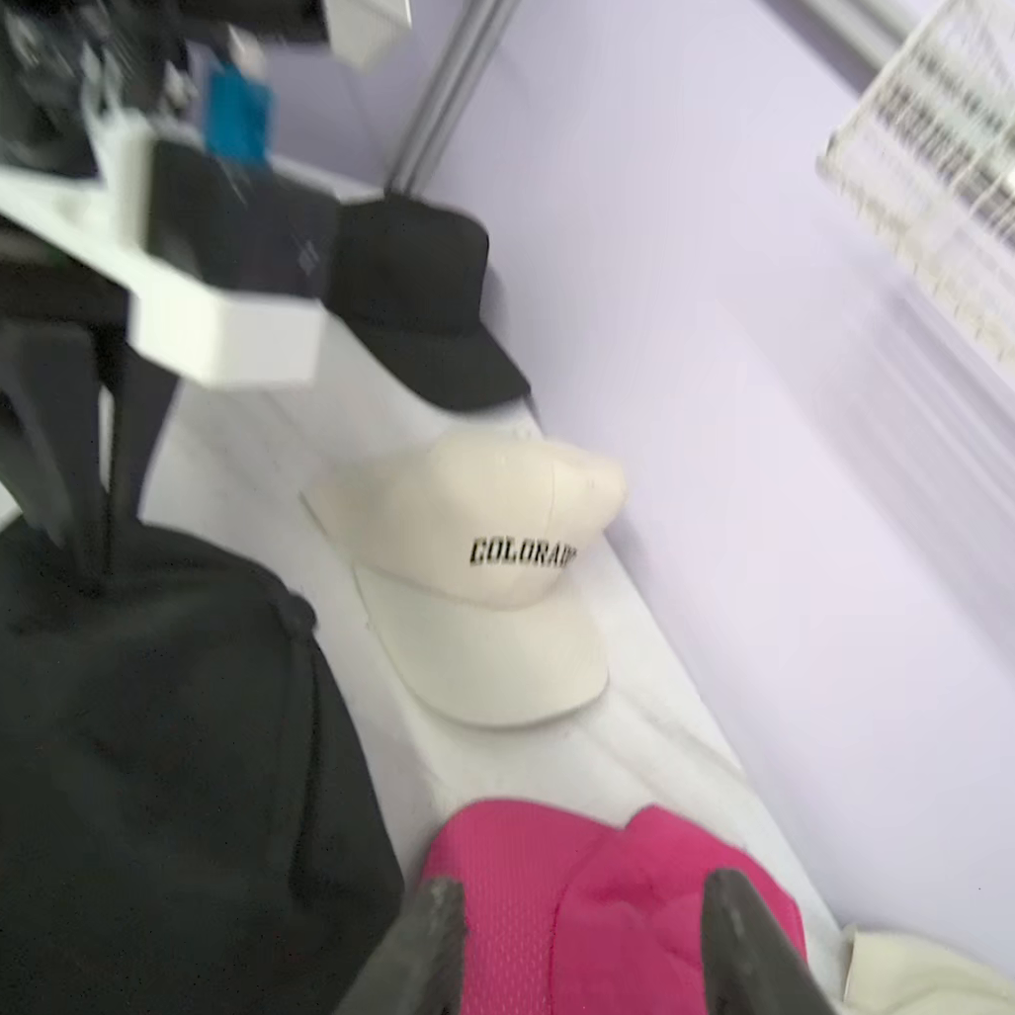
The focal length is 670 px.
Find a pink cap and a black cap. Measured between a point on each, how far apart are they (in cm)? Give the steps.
Pink cap: at (585, 998), depth ~ 30.1 cm
Black cap: at (414, 249), depth ~ 55.8 cm
Gap in the image plane ~ 44.0 cm
Depth gap = 55.8 - 30.1 = 25.7 cm
Distance = sqrt(gap in the image plane**2 + depth gap**2) = sqrt(44.0**2 + 25.7**2) = 51.0 cm
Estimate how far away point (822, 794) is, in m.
0.519
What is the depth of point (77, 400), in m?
0.190
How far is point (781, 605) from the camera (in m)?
0.534
